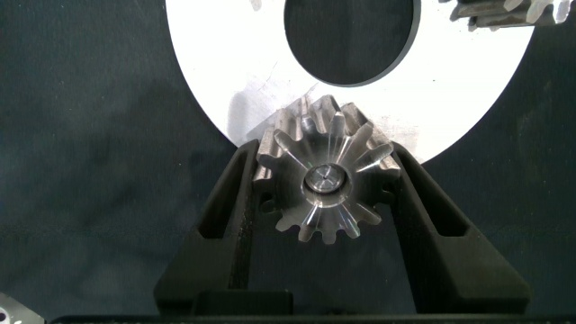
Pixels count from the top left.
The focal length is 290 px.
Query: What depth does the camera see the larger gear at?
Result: As far as I can tell, the larger gear is 10.3 cm from the camera.
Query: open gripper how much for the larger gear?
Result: From the image, the width of the larger gear is estimated at 4.8 cm.
